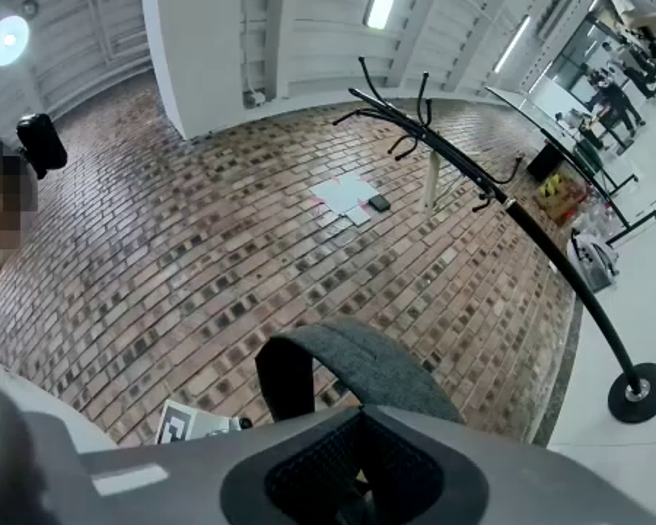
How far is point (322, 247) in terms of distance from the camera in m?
0.913

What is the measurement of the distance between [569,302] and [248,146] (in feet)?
7.454

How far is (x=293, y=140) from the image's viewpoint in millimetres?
1302

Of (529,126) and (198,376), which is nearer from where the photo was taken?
(198,376)

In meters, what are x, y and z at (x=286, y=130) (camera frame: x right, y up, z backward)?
(-0.282, 0.847, -1.362)

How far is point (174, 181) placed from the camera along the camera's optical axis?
104.8 cm

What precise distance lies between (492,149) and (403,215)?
1752 mm

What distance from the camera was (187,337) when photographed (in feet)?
2.209

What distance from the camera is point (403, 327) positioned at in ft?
2.500

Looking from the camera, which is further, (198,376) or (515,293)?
(515,293)

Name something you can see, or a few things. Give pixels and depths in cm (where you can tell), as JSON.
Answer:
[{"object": "coat rack", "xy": [551, 245], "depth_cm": 48.8}, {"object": "curved strap", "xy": [357, 360]}]

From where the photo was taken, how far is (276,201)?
1019 mm

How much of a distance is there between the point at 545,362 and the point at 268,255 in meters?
1.433

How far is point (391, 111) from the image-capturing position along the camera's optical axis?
0.746 meters

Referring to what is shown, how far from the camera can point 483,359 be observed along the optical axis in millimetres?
713

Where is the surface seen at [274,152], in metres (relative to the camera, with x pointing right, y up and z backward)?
(-0.308, 0.621, -1.220)

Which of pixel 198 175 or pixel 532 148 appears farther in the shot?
pixel 532 148

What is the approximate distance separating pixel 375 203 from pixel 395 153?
0.559 m
